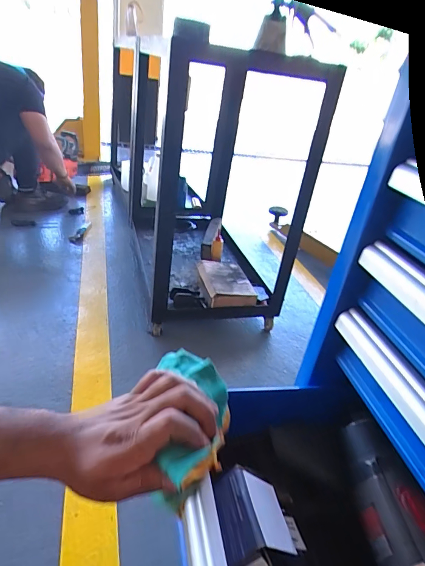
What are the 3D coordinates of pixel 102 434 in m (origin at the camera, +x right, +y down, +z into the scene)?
(-0.094, 0.129, 0.326)

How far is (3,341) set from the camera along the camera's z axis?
1222 millimetres

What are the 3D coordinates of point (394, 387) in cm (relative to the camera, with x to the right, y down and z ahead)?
(20.4, 11.8, 43.3)

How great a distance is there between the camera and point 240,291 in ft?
4.531

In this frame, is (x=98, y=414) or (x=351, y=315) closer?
(x=98, y=414)

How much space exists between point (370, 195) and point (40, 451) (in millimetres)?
379

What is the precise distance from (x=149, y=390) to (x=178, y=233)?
67.28 inches

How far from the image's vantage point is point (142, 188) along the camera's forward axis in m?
2.282

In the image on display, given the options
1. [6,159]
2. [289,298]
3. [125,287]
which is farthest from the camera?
[6,159]

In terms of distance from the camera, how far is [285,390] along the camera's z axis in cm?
45.9

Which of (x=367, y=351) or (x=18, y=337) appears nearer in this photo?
(x=367, y=351)

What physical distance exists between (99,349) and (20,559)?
0.592 meters

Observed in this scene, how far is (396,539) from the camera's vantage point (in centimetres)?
34.5

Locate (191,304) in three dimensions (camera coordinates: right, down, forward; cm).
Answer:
(-7.6, 7.9, 139.6)

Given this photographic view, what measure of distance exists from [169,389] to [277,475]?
8.52 inches

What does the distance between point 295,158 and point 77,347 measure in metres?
2.023

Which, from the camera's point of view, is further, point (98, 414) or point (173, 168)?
point (173, 168)

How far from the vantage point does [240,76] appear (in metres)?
1.801

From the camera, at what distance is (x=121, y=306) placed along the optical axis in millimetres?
1495

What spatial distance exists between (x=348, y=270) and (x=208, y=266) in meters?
1.133

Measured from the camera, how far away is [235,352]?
151.4 centimetres

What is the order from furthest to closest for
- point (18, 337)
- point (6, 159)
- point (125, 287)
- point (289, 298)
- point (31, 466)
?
point (6, 159) → point (289, 298) → point (125, 287) → point (18, 337) → point (31, 466)

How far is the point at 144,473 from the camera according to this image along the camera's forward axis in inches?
12.27
